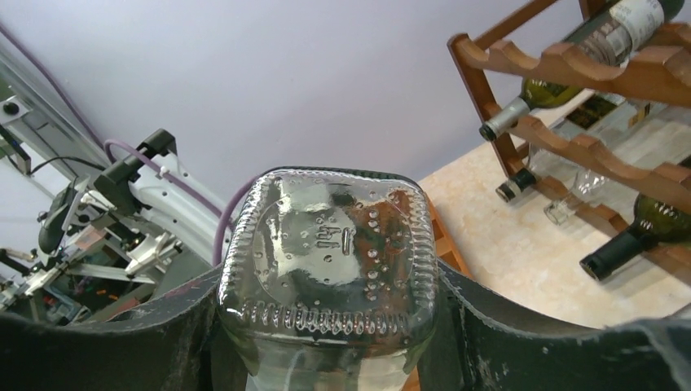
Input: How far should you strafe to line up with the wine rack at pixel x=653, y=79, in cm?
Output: right: 22.5cm
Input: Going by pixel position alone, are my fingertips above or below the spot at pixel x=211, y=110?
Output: below
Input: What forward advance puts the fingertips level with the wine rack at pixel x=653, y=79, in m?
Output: 0.145m
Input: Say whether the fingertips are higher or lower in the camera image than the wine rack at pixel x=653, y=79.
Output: lower
